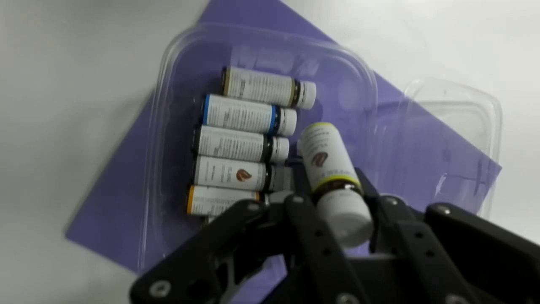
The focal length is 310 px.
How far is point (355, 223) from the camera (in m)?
0.128
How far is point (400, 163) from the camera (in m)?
0.291
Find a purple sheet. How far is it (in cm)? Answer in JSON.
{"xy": [428, 156], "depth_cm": 29.7}
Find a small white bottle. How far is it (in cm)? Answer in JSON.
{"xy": [267, 88], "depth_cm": 24.0}
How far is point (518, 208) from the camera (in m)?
0.323
